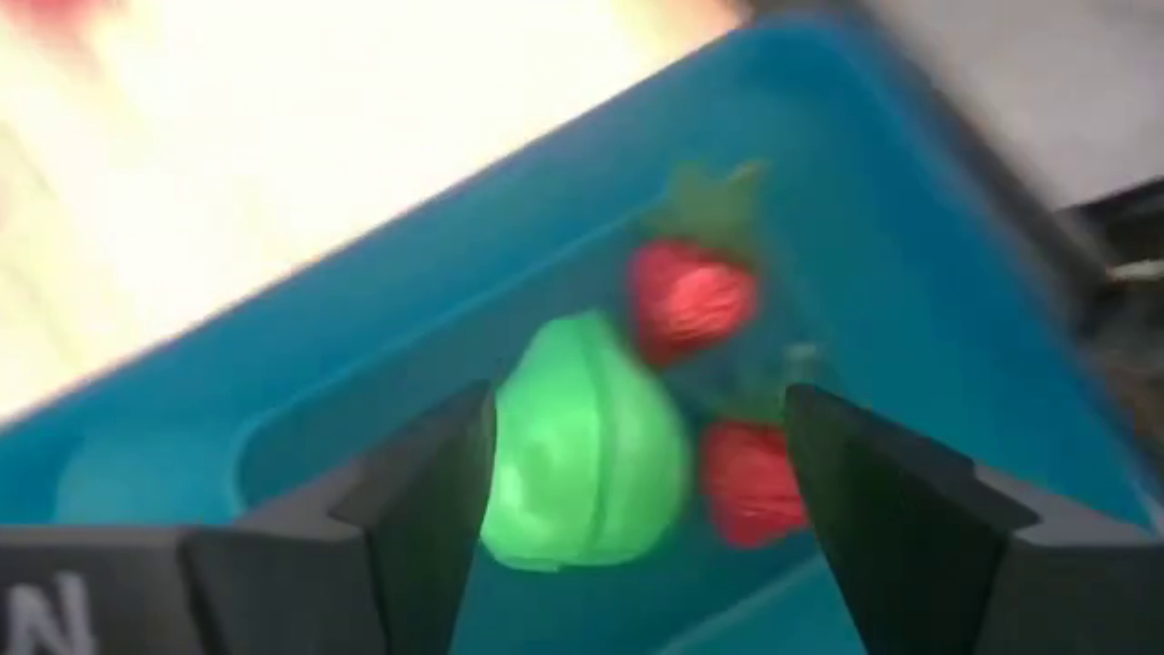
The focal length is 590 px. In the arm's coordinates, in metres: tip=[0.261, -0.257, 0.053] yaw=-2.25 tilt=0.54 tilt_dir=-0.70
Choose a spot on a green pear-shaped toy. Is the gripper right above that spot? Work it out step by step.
Green pear-shaped toy: at (592, 470)
Going straight down, the gripper lands at: (627, 424)
Error right in the picture ≈ -0.007 m
Error up in the picture ≈ -0.009 m
Picture right, in the arm's axes = (cos(yaw), sin(yaw)) = (cos(-2.25), sin(-2.25)) = (-0.628, -0.778)
Picture up, in the arm's axes = (-sin(yaw), cos(yaw)) = (0.778, -0.628)
Move = error right · picture right + error up · picture up = -0.007 · (-0.628, -0.778) + (-0.009) · (0.778, -0.628) = (-0.003, 0.011) m
Goal = tip + move = (0.261, -0.257) + (-0.003, 0.011) = (0.258, -0.246) m
Length of the move = √((-0.003)² + 0.011²) = 0.011 m
Lined up (within 0.02 m)? 0.011 < 0.02, so yes
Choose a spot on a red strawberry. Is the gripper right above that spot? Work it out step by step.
Red strawberry: at (746, 475)
Going straight down, the gripper lands at: (627, 424)
Error right in the picture ≈ 0.030 m
Error up in the picture ≈ -0.012 m
Picture right, in the arm's axes = (cos(yaw), sin(yaw)) = (cos(-2.25), sin(-2.25)) = (-0.628, -0.778)
Picture up, in the arm's axes = (-sin(yaw), cos(yaw)) = (0.778, -0.628)
Move = error right · picture right + error up · picture up = 0.030 · (-0.628, -0.778) + (-0.012) · (0.778, -0.628) = (-0.028, -0.016) m
Goal = tip + move = (0.261, -0.257) + (-0.028, -0.016) = (0.233, -0.273) m
Length of the move = √((-0.028)² + (-0.016)²) = 0.032 m
Lined up (within 0.02 m)? 0.032 ≥ 0.02, so no
